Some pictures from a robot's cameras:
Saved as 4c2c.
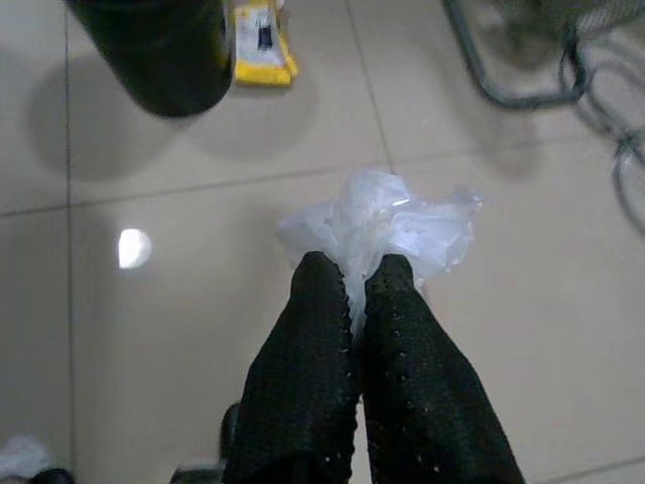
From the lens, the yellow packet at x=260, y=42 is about 83 centimeters away.
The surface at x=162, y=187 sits 77 centimeters from the camera.
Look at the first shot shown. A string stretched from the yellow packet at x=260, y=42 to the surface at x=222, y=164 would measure 27 centimeters.
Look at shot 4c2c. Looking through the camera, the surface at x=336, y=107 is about 84 centimeters away.
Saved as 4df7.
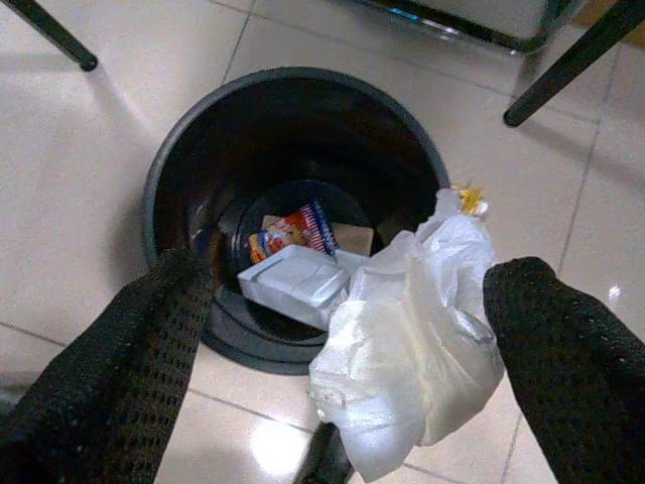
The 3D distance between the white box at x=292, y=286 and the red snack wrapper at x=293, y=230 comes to 13 centimeters.
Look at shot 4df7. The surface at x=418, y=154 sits 36 centimeters from the camera.
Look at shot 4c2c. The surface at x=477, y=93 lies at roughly 87 centimeters from the camera.
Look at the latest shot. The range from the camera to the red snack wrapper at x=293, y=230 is 59 centimeters.
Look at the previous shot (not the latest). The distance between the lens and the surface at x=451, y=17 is 91 centimeters.
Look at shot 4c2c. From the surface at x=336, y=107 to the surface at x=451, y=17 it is 35 centimeters.
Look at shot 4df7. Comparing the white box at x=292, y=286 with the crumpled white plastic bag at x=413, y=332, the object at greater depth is the white box.
